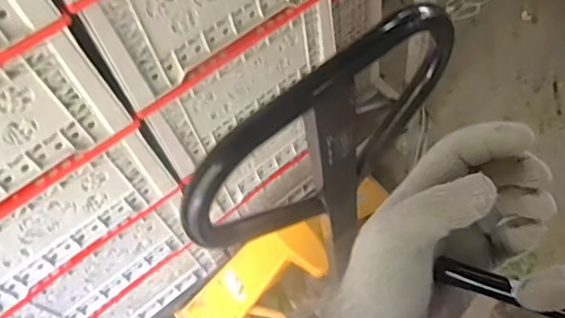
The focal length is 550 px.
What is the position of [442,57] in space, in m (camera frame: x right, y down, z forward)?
(0.186, -0.117, 0.630)

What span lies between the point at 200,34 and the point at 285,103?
42.7cm

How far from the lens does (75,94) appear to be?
0.830 meters

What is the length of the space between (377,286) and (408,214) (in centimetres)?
4.4

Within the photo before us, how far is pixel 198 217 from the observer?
547mm

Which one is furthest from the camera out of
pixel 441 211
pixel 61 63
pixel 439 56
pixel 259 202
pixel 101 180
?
pixel 259 202

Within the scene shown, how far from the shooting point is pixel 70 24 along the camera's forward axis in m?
0.743

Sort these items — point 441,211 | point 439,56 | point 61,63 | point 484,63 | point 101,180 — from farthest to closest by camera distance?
point 484,63
point 101,180
point 61,63
point 439,56
point 441,211

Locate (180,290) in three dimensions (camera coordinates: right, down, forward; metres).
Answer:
(-0.263, 0.345, 1.483)

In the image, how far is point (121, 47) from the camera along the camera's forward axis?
0.818 meters

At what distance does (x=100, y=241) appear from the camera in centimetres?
110.1

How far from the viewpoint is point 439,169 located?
33.5 centimetres

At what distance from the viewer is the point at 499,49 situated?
1956mm

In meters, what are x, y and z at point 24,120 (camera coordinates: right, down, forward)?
(-0.346, -0.051, 0.810)

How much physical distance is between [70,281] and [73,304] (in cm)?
9.7

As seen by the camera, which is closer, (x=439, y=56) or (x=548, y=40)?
(x=439, y=56)

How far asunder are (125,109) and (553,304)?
0.742 metres

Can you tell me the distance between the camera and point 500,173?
33.8cm

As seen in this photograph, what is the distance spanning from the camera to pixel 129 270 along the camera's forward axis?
49.32 inches

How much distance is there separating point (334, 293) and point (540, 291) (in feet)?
0.396

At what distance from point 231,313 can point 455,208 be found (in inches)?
47.47

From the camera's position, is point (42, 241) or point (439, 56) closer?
point (439, 56)

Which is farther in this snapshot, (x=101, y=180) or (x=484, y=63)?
(x=484, y=63)
